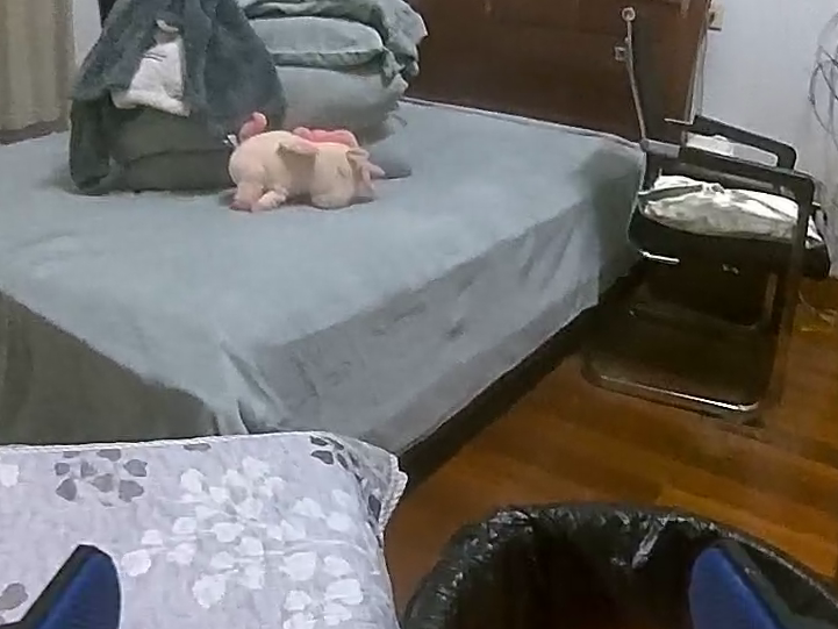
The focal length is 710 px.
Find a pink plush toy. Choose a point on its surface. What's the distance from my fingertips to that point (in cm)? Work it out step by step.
Where the fingertips would meet: pixel (401, 530), depth: about 13.1 cm
Pink plush toy: pixel (278, 168), depth: about 136.6 cm
Ahead = object depth - fingertip depth = 136.6 - 13.1 = 123.5 cm
Right of the fingertips: about -24.5 cm
Down from the fingertips: about -38.4 cm
Straight-line distance = sqrt(ahead^2 + right^2 + down^2) = sqrt(123.5^2 + (-24.5)^2 + (-38.4)^2) = 131.6 cm
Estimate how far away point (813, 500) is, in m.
1.320
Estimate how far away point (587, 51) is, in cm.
230.1
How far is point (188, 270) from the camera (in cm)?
105.9
